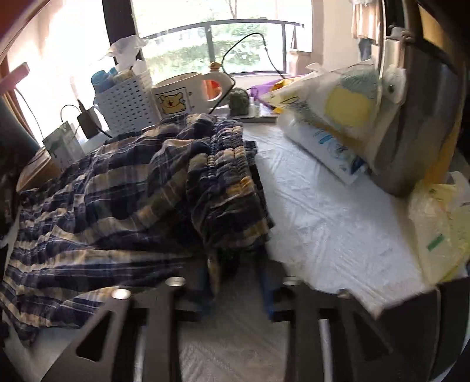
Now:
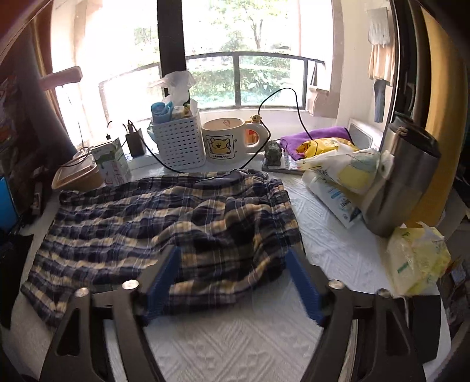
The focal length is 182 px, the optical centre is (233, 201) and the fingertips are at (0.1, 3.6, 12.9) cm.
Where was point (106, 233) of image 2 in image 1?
[50, 228]
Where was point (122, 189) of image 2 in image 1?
[65, 175]
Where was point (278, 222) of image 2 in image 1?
[216, 184]
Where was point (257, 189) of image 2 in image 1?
[199, 128]
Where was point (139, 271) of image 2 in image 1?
[69, 268]
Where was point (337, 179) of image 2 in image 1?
[324, 113]
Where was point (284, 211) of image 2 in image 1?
[230, 160]
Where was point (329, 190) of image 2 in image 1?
[314, 133]
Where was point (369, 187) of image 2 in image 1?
[374, 122]
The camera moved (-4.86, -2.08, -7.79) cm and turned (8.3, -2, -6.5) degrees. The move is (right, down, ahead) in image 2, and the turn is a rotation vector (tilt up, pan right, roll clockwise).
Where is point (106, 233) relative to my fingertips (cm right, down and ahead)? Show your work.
In image 1: (50, 228)
Lens distortion: too large to triangulate
Depth ≈ 23.2 cm
Right of the camera ≈ -20.1 cm
Down from the camera ≈ 5.1 cm
Offset = (right, down, depth) - fingertips = (-20.1, 5.1, 23.2) - (0.1, 3.6, 12.9) = (-20.2, 1.5, 10.3) cm
Would closing now pinch that exact spot? no
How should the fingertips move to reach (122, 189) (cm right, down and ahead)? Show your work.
In image 1: (65, 175)
Lens distortion: too large to triangulate
Depth ≈ 28.8 cm
Right of the camera ≈ -20.5 cm
Down from the camera ≈ -2.2 cm
Offset = (right, down, depth) - fingertips = (-20.5, -2.2, 28.8) - (0.1, 3.6, 12.9) = (-20.6, -5.8, 15.9) cm
Would closing now pinch that exact spot? no
